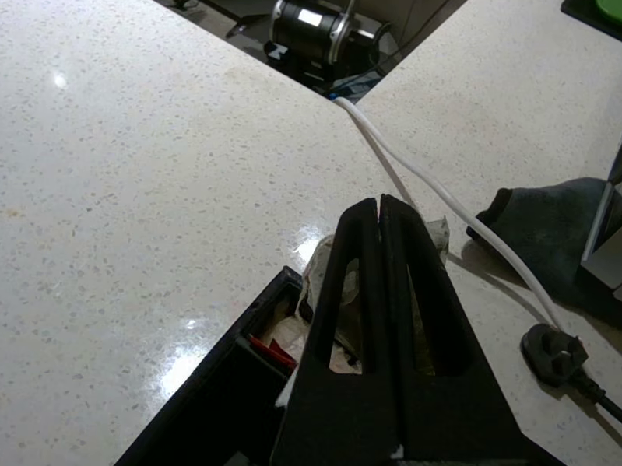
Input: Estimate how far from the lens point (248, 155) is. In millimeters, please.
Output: It's roughly 406 mm from the lens.
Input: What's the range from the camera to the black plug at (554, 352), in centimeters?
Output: About 31.3 cm from the camera.
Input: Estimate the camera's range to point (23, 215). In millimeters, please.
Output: It's 338 mm away.
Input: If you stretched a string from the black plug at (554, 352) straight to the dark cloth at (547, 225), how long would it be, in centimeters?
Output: I'd say 9.6 cm.
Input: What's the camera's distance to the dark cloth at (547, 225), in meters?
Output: Somewhere near 0.359 m.
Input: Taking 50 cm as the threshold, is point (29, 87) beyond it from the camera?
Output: no
